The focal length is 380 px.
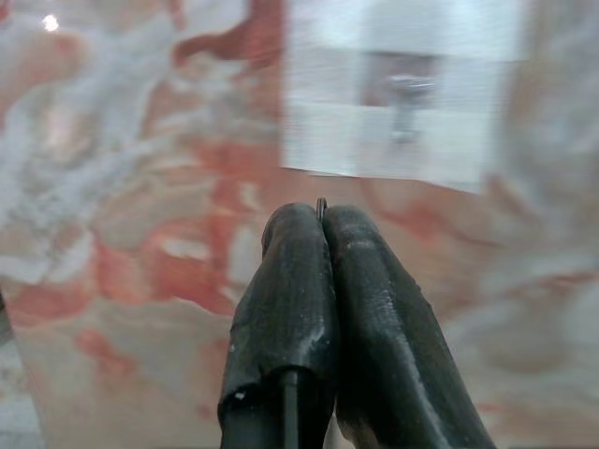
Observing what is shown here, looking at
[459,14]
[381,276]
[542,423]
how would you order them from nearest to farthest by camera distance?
[381,276], [459,14], [542,423]

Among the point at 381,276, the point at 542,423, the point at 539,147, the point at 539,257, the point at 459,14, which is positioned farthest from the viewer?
the point at 542,423

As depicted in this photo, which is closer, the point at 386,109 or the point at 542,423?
the point at 386,109

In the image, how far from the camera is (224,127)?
0.555 feet

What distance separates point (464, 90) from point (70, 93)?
17.3 centimetres

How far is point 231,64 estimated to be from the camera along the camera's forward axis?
16.0 cm

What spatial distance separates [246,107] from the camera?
16.7 cm

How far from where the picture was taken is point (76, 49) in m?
0.156

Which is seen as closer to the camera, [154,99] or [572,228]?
[154,99]

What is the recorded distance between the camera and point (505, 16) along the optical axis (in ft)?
0.524

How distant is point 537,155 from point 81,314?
24.6 centimetres

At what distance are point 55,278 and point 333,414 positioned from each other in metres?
0.182

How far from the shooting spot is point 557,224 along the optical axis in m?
0.198

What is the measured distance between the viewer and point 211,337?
0.691 ft

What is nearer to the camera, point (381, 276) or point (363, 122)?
point (381, 276)

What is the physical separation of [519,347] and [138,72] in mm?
255

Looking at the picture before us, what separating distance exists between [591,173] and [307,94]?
0.149 metres

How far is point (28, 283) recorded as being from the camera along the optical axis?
193 millimetres

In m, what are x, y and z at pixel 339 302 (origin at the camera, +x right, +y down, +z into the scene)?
(0.007, 0.014, 0.063)

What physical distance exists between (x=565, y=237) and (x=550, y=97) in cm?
7.6

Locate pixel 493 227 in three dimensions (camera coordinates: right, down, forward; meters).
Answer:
(0.102, 0.004, 0.196)

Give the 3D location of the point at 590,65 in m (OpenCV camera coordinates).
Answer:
(0.131, -0.069, 0.169)

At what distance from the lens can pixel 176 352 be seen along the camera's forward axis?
0.699 ft
